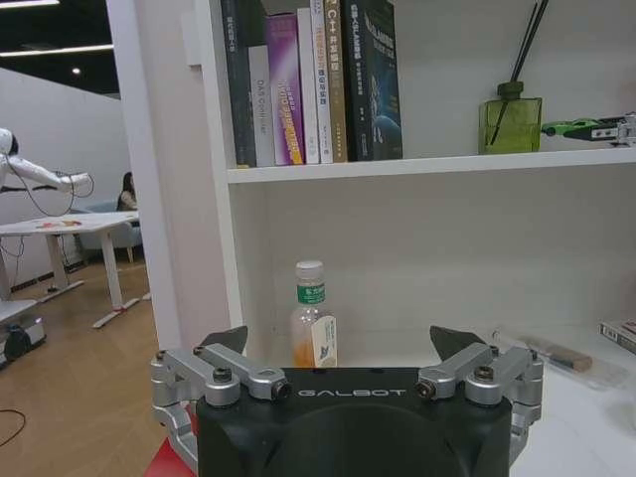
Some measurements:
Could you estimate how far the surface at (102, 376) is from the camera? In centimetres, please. 206.2cm.
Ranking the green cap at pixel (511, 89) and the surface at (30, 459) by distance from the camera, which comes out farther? The surface at (30, 459).
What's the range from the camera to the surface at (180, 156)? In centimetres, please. 71.5cm.
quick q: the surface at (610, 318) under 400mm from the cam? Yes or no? No.
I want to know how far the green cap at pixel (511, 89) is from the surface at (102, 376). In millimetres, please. 2254mm.
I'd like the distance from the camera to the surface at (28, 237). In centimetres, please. 351.5cm.
